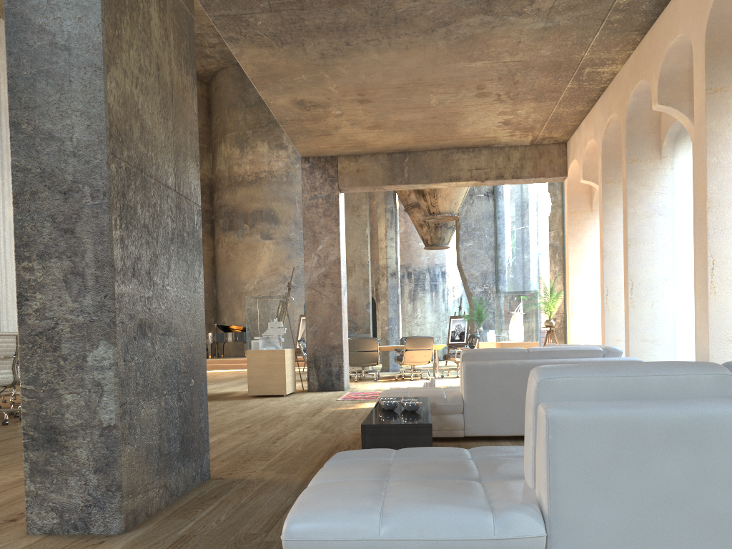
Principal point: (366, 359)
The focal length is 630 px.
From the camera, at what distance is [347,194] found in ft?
56.5

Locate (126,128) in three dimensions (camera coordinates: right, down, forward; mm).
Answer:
(-1078, -1039, 2825)

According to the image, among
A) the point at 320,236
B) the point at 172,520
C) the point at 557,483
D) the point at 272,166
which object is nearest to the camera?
the point at 557,483

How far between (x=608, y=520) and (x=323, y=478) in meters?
0.87

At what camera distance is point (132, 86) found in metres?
2.90

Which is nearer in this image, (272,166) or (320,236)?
(320,236)

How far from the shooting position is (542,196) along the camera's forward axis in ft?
56.1

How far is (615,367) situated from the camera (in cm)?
172

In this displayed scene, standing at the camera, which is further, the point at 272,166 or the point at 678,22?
the point at 272,166

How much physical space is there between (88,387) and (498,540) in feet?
6.29

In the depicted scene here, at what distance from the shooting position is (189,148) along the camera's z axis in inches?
142

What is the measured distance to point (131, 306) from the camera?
9.31 ft

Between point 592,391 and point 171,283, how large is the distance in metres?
2.34

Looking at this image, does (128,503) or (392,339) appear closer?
(128,503)

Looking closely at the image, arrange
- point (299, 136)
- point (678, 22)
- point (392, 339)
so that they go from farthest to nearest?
1. point (392, 339)
2. point (299, 136)
3. point (678, 22)

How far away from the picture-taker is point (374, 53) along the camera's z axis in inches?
262

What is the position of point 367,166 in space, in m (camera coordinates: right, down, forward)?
(0.02, -3.13, 10.21)

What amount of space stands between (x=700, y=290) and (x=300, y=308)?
64.9ft

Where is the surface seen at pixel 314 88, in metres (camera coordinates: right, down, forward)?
(-0.61, -3.25, 7.54)

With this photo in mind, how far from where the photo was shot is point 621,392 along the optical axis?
1.69m

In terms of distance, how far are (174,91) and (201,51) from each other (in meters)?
22.4

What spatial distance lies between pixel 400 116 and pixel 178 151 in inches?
226

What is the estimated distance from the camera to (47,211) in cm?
269
